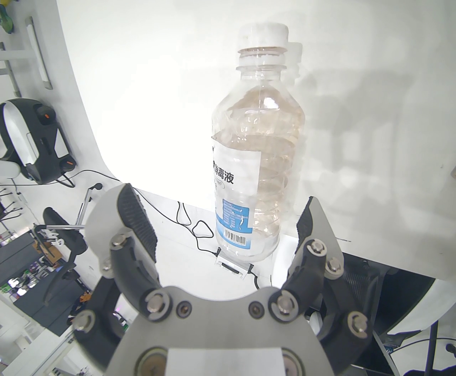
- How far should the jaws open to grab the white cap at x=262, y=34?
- 1.1 cm
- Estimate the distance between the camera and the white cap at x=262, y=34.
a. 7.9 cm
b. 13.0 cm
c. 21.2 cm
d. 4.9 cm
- a.
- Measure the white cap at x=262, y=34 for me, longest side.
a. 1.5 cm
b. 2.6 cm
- b.
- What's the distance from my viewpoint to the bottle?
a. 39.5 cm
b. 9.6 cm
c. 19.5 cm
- b.
